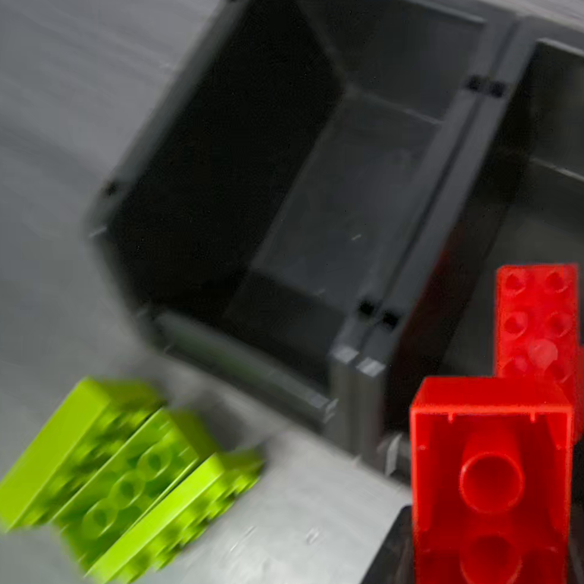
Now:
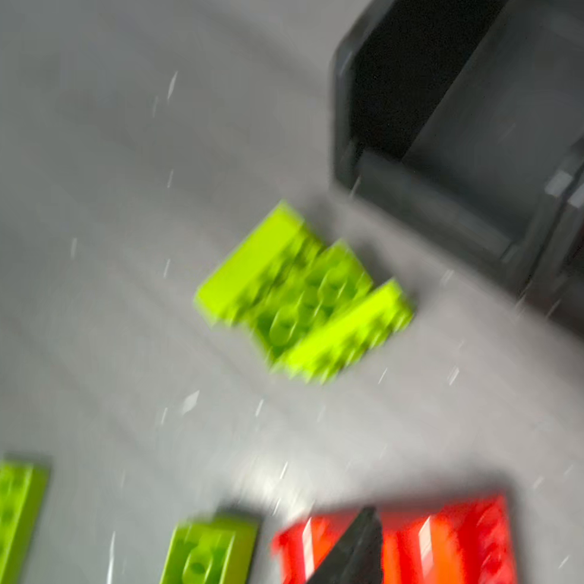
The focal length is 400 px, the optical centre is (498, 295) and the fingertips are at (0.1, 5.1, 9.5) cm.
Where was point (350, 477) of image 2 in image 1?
out of view
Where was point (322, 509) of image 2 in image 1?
out of view
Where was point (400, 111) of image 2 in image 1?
[210, 245]
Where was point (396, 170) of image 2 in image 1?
[201, 330]
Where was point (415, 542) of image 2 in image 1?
out of view
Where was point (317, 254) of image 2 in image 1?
[143, 421]
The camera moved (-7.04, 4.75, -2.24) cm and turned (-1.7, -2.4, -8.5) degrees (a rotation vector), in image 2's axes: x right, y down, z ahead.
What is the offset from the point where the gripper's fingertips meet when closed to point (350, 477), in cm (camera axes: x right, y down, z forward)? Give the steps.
Match in image 1: out of view, so can't triangulate
Depth by eye ≈ 21.6 cm
Right of the camera ≈ -7.9 cm
Down from the camera ≈ 9.1 cm
Offset = (right, down, depth) - fingertips = (-7.9, 9.1, 21.6) - (0.1, 5.1, 9.5) = (-8.0, 4.0, 12.1) cm
Between the fingers? no
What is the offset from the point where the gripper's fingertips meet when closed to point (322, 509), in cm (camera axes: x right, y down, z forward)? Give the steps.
Match in image 1: out of view, so can't triangulate
Depth by eye ≈ 21.5 cm
Right of the camera ≈ -9.4 cm
Down from the camera ≈ 10.7 cm
Offset = (right, down, depth) - fingertips = (-9.4, 10.7, 21.5) - (0.1, 5.1, 9.5) = (-9.5, 5.6, 12.0) cm
Between the fingers? no
